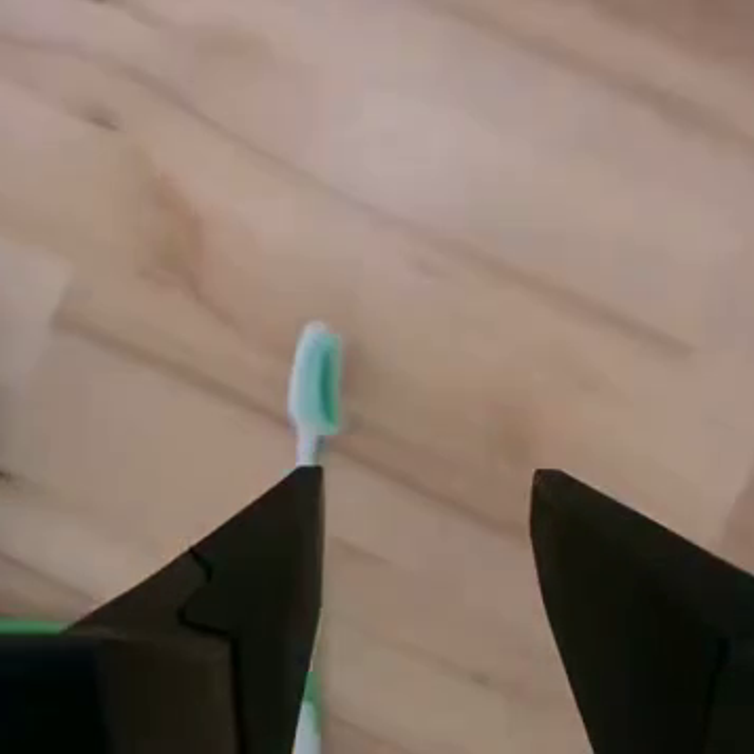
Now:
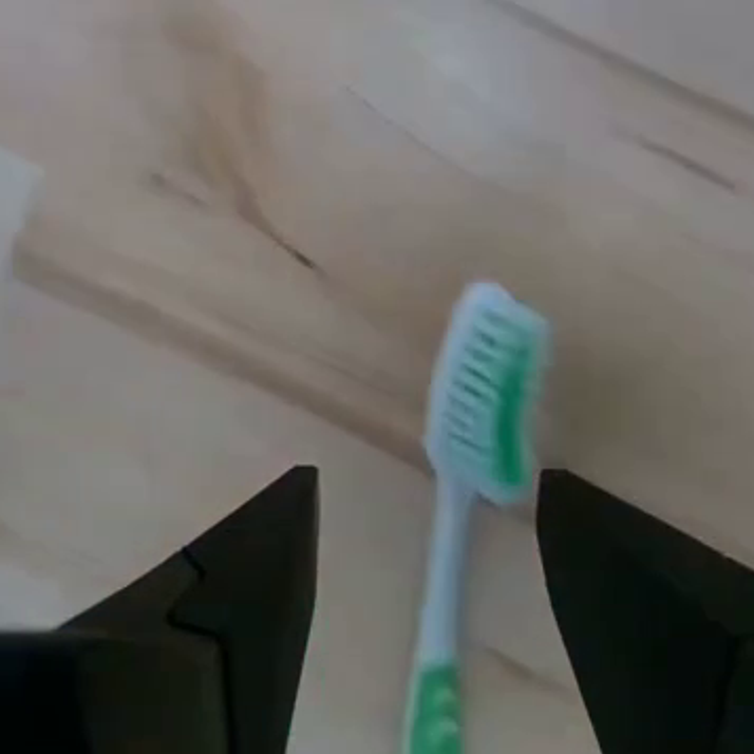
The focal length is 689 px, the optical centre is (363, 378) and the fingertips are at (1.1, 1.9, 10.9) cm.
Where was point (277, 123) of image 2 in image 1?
[209, 244]
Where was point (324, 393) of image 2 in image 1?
[237, 390]
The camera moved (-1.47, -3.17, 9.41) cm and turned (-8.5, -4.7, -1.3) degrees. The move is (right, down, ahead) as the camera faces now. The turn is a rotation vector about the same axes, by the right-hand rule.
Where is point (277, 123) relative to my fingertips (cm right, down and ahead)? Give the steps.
In image 1: (209, 244)
Lens distortion: small, but there's too little parallax to triangulate reliably
Depth by eye ≈ 11.4 cm
Right of the camera = (x - centre x) × depth / focal length = (277 - 363) × 11.4 / 689 = -1.4 cm
Down from the camera = (y - centre y) × depth / focal length = (123 - 378) × 11.4 / 689 = -4.2 cm
From the fingertips = (right, down, depth) - fingertips = (-1.4, -4.2, 11.4) - (1.1, 1.9, 10.9) = (-2.5, -6.1, 0.5) cm
Between the fingers? no
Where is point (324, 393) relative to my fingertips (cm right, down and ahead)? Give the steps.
In image 1: (237, 390)
Lens distortion: small
With the camera's turn undone = (237, 390) rotated by (8.5, 4.7, 1.3) degrees = (295, 285)
Parallax in y = 285 - 393 = -108 px
Pixels from centre = 285 - 378 = -93 px
Depth = (focal length × move down - pixels from centre × move ahead) / parallax = (689 × (-3.17) - (-93) × 9.41) / (-108) = (-2184.13 - (-875.13)) / (-108) = -1309 / (-108) = 12.1 cm
Right of the camera = (x - centre x) × depth / focal length = (324 - 363) × 12.1 / 689 = -0.7 cm
Down from the camera = (y - centre y) × depth / focal length = (393 - 378) × 12.1 / 689 = 0.3 cm
From the fingertips = (right, down, depth) - fingertips = (-0.7, 0.3, 12.1) - (1.1, 1.9, 10.9) = (-1.8, -1.6, 1.2) cm
Between the fingers? no
